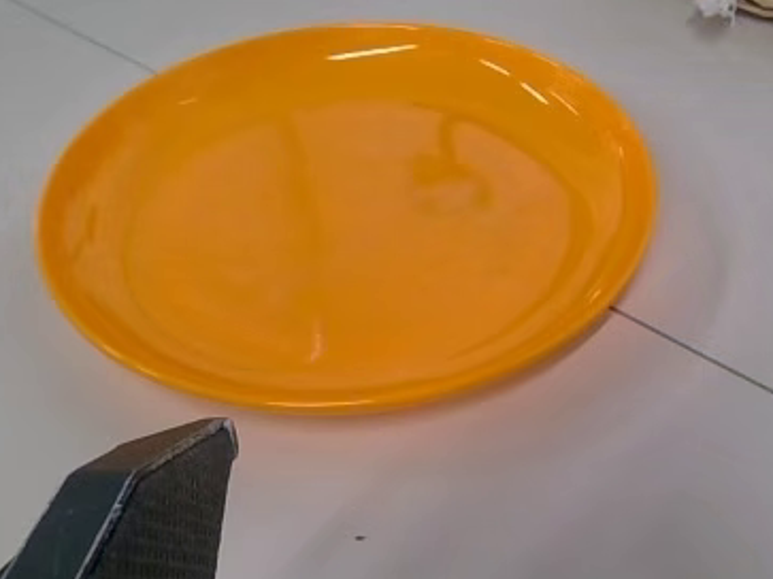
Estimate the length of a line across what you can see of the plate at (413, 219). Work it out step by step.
Physical span ≈ 19.8 cm
Edge pixels: (37, 219), (654, 219)
Apparent span = 654 − 37 = 617 px
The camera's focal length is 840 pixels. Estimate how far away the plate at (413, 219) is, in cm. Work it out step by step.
Depth = focal length × physical span / apparent span = 840 × 19.8 / 617 = 27.0 cm
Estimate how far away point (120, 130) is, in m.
0.309
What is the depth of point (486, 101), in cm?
32.0
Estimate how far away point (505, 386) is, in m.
0.237
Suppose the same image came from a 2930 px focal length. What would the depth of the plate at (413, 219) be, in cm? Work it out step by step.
Depth = focal length × physical span / apparent span = 2930 × 19.8 / 617 = 94.0 cm
